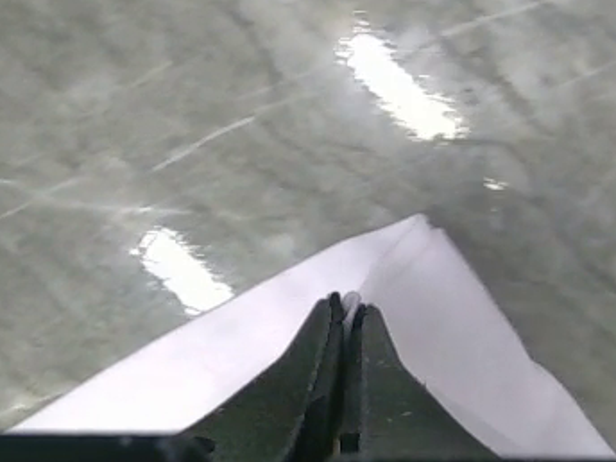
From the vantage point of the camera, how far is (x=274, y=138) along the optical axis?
0.189 meters

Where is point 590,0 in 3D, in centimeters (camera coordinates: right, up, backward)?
(7.2, 5.9, -17.2)

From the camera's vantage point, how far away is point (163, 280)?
0.197 metres

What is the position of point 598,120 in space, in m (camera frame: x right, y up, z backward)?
(0.075, 0.028, -0.174)

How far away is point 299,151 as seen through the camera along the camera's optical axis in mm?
188

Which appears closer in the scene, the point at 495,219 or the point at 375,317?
the point at 375,317

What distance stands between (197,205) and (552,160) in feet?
0.312

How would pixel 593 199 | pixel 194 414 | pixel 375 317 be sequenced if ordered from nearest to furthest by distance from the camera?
pixel 375 317, pixel 593 199, pixel 194 414

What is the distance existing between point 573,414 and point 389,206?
0.243ft

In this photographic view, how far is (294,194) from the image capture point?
189mm

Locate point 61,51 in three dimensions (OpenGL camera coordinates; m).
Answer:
(-0.066, 0.049, -0.197)

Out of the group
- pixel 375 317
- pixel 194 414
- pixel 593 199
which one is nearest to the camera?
pixel 375 317

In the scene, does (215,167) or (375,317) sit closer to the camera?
(375,317)

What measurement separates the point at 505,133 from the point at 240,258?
78 millimetres

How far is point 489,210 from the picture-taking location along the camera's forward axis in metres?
0.180

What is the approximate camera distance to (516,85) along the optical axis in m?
0.177

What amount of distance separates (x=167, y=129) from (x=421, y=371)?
0.094 metres

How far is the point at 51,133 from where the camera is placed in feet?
0.654

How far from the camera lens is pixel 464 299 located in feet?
0.599

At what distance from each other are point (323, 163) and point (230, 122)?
0.027m

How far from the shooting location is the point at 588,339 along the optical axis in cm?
17.9

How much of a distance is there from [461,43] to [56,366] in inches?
5.60
